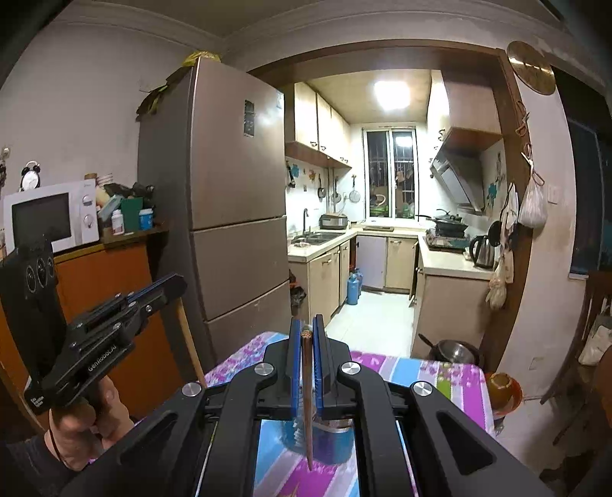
Query: At which pixel can you see a wok, and how far away, in metres?
Result: 455,352, 1.21m
Query: How much distance separates the camera from the tall fridge at 237,199?
Result: around 0.89m
Query: Is the spot at 269,368 nearer to the camera than the spot at 188,228, or the other way round?
Result: the spot at 269,368
